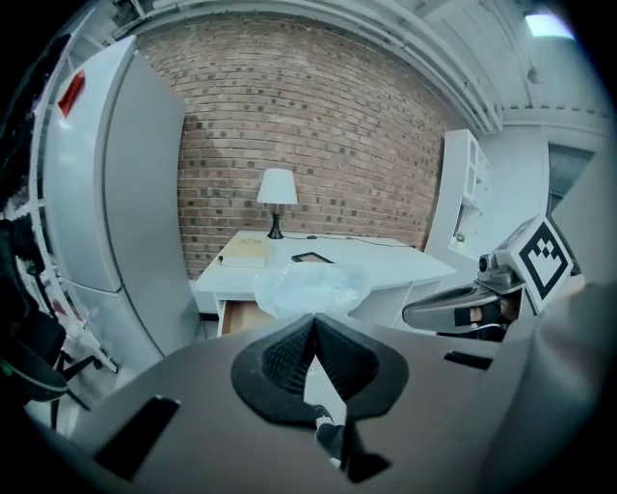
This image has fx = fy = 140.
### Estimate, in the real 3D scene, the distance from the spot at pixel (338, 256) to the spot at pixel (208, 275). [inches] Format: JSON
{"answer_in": 20.7}

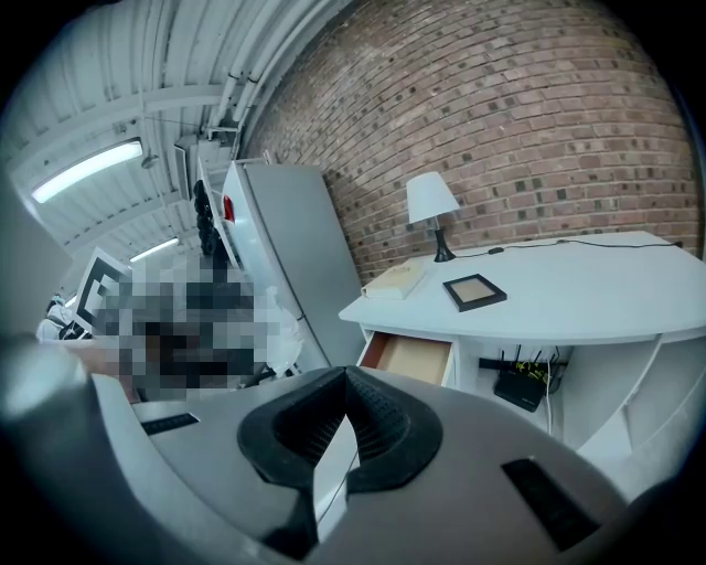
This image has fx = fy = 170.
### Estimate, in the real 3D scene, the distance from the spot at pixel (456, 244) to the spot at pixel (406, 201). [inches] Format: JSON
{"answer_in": 13.4}

